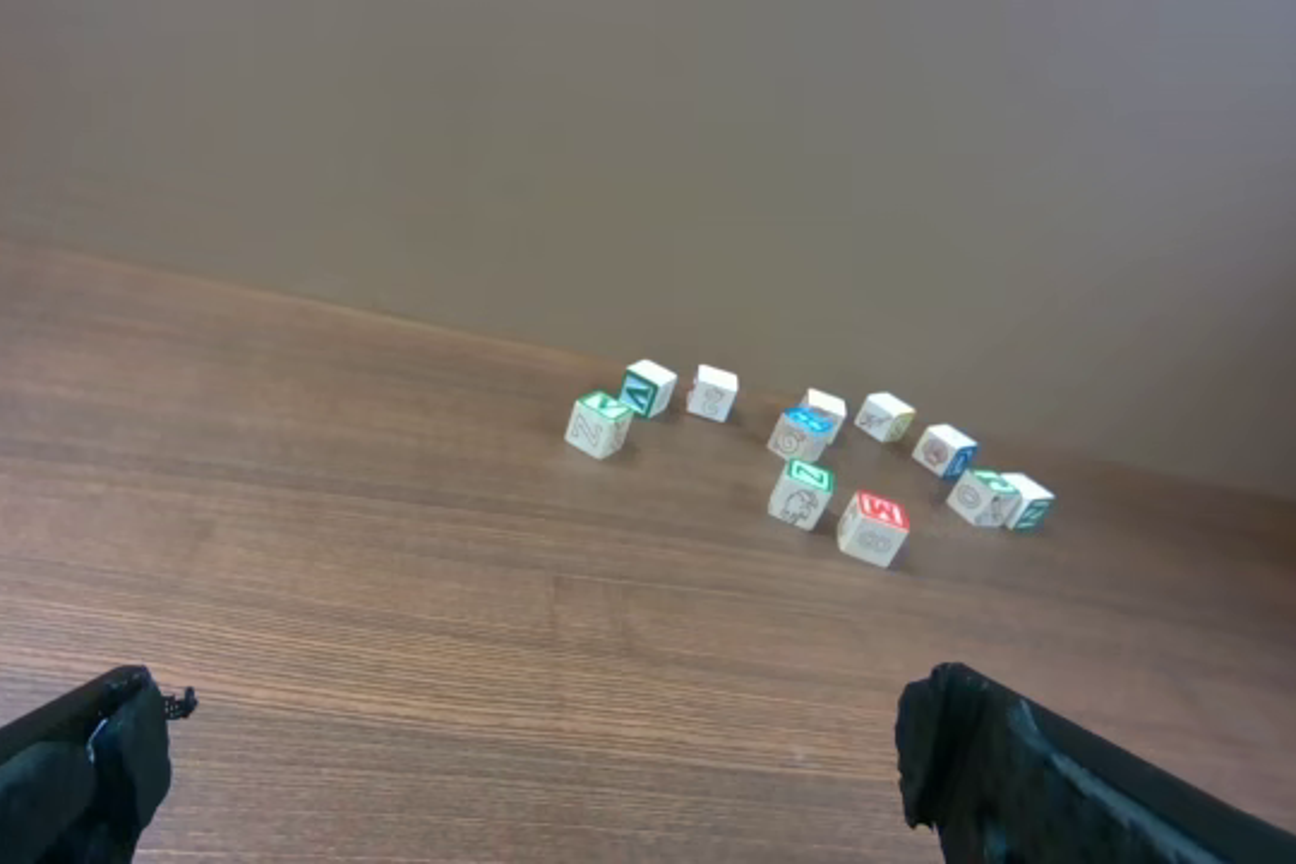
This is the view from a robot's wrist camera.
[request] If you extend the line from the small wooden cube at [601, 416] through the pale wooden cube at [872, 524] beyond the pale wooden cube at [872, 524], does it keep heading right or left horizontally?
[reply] right
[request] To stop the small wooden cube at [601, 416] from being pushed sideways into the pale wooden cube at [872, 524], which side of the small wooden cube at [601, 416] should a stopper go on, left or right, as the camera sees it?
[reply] right
